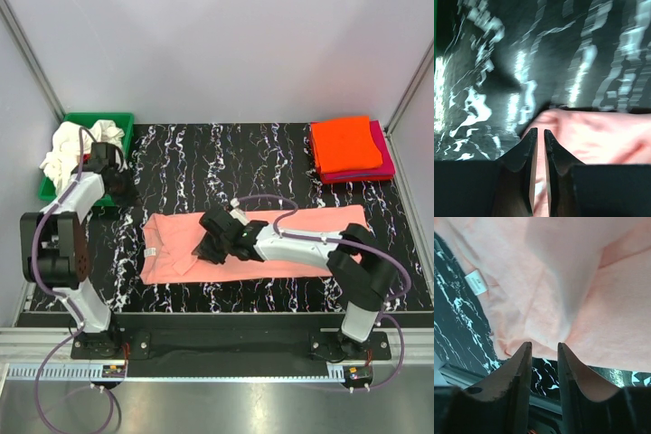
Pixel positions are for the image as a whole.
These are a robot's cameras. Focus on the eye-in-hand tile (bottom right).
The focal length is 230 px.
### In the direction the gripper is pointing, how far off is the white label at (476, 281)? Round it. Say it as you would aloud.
twelve centimetres

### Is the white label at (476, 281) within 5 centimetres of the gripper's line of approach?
no

